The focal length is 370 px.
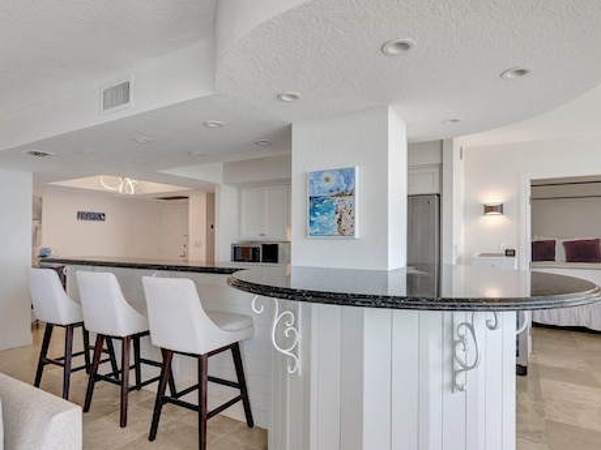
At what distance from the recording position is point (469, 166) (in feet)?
15.9

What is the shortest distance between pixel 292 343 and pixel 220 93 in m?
1.35

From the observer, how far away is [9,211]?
13.8 ft

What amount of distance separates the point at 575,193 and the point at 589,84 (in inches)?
240

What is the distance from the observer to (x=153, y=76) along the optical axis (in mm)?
2307

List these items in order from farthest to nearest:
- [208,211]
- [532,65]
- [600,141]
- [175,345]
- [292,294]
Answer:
1. [208,211]
2. [600,141]
3. [175,345]
4. [532,65]
5. [292,294]

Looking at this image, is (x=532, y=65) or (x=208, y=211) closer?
(x=532, y=65)

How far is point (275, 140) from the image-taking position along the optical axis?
9.77 feet

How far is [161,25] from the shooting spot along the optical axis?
77.0 inches

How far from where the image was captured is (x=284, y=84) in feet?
6.10

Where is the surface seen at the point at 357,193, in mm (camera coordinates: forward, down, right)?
(2202, -180, 334)

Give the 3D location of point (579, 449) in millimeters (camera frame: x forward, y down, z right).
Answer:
(2116, 1314, 1630)

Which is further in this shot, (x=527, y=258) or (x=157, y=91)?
(x=527, y=258)

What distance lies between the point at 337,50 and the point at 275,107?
2.47 feet

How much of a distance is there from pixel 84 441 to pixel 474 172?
4812mm

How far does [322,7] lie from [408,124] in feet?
4.59

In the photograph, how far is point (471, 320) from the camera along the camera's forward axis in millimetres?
1435

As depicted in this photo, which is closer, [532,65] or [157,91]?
[532,65]

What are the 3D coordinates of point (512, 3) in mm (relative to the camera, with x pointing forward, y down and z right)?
(1201, -692, 665)

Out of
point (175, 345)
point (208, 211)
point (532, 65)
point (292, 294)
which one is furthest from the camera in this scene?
point (208, 211)

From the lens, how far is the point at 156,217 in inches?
360

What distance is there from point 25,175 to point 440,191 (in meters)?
4.68

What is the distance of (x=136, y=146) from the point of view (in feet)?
10.4
